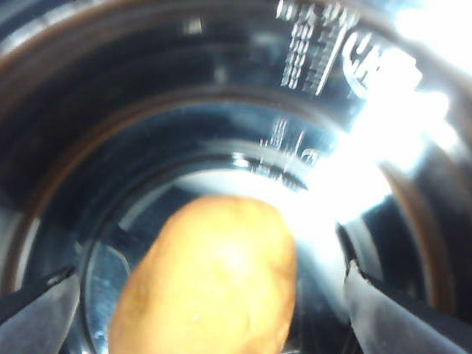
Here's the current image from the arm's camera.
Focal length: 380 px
Figure out the distance from the fingertips to the potato at 206,296.
[A] 0.041 m
[B] 0.021 m
Answer: [B] 0.021 m
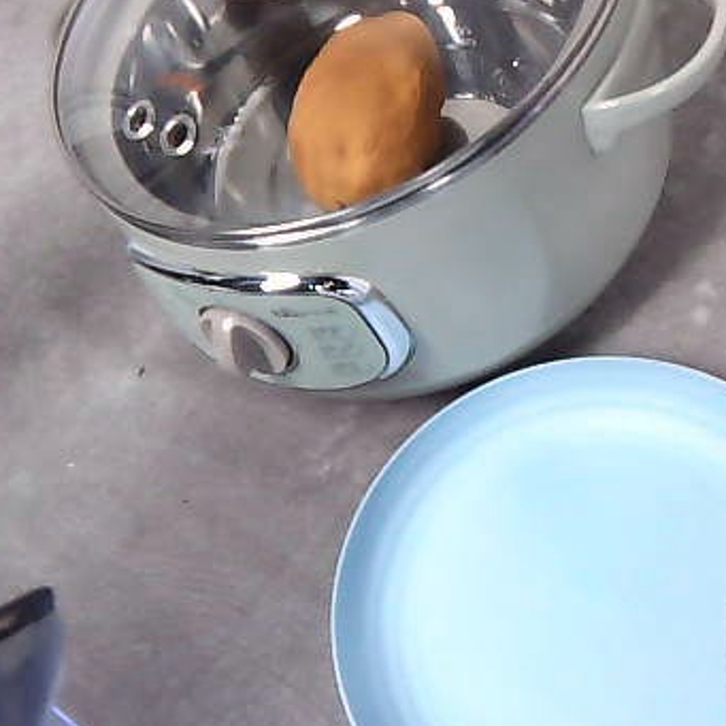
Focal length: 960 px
Figure out the distance from the fingertips to the potato at 365,109.
[A] 0.140 m
[B] 0.303 m
Answer: [B] 0.303 m
